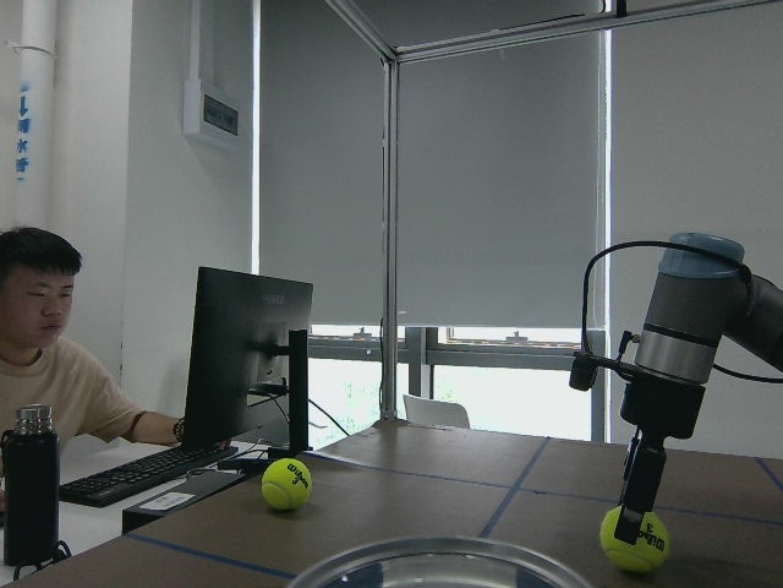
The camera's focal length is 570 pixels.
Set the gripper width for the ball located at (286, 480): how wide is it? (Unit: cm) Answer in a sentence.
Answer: A grasp on the ball located at (286, 480) requires a jaw opening of about 6.8 cm.
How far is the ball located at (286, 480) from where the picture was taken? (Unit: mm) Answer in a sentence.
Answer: The distance between the lens and the ball located at (286, 480) is 767 mm.
